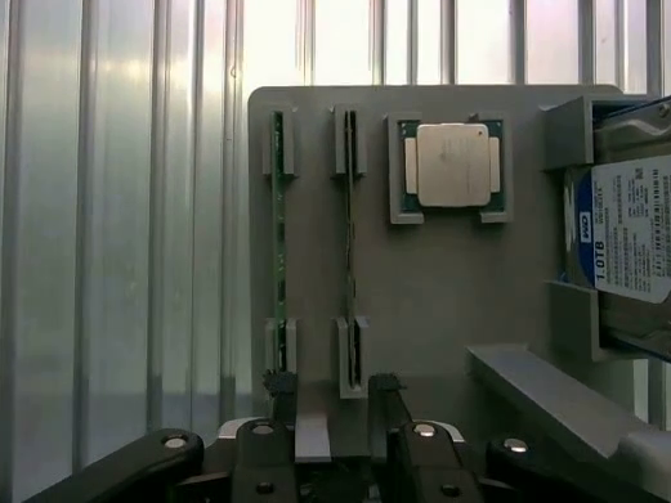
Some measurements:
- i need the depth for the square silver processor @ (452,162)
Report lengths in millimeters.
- It's roughly 260 mm from the lens.
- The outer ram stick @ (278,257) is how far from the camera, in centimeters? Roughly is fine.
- Its depth is about 25 cm.
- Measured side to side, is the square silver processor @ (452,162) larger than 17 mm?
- Yes
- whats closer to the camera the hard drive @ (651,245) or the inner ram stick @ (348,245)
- Closer: the hard drive
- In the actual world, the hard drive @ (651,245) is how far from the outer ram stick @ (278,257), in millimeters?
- They're about 161 mm apart.
